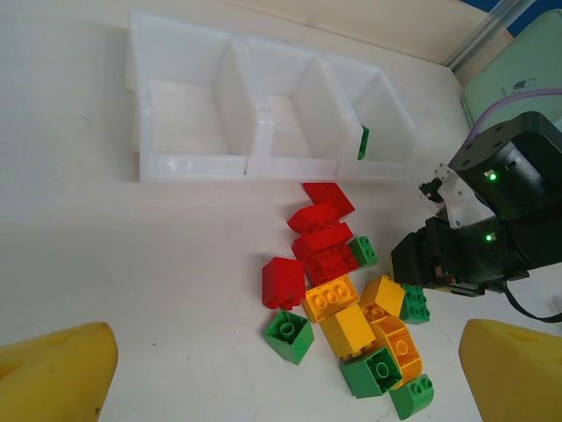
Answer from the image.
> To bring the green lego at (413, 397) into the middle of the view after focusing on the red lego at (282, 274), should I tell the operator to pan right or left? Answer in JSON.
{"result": "right"}
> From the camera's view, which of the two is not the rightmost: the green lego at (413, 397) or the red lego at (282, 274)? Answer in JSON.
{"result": "the red lego"}
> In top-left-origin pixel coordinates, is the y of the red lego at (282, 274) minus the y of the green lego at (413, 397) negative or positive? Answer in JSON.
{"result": "negative"}
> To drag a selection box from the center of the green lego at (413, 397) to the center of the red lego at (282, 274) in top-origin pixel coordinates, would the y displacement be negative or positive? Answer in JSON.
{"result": "negative"}
